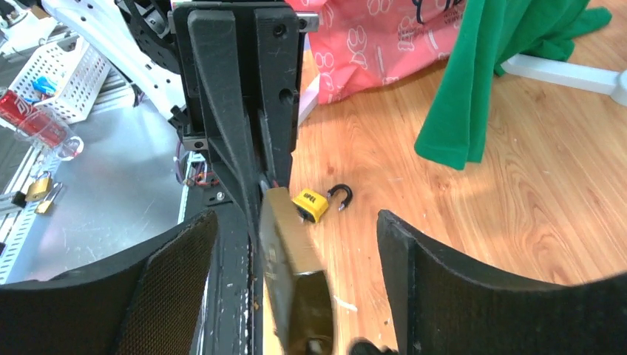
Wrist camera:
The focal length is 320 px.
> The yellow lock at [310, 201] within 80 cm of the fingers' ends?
Yes.
